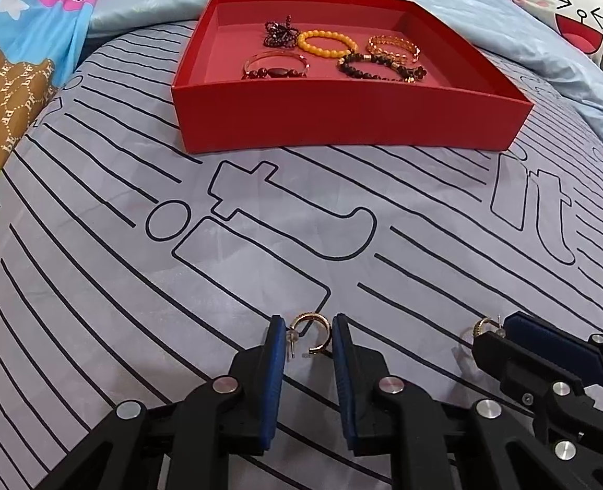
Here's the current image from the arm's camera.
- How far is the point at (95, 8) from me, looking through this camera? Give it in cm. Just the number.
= 28.0
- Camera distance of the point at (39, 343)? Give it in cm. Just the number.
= 11.5
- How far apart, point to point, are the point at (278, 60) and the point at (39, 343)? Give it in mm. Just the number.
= 279
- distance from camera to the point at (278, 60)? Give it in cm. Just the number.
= 25.5
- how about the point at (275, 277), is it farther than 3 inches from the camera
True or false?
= true
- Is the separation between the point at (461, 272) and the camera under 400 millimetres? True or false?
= true
